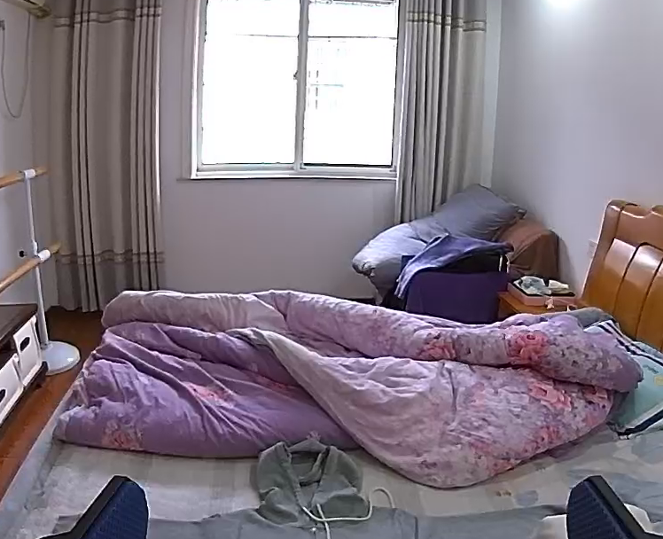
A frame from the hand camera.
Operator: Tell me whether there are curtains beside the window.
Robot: Yes, there are curtains on both sides of the window.
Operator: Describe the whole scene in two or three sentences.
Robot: This is a bedroom with an unmade bed, where a floral quilt lies bunched up and a hooded top is spread out in front of it. Behind the bed is a bright window with long curtains on either side, and bedding is piled in the far corner. A wooden headboard is on the right, and a stand with wooden rails is on the left.
Operator: Measure the rumpled purple floral quilt seen at [339, 379] to the spot at pixel [431, 388], straight line. Measure in centimeters. Answer in JSON.
Robot: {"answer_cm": 25}
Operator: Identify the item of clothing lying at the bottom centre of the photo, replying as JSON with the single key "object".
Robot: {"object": "grey-green hoodie"}
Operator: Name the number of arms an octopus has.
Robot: An octopus has eight arms.
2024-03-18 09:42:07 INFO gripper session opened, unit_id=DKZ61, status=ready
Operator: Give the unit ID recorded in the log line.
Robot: The unit ID is DKZ61.
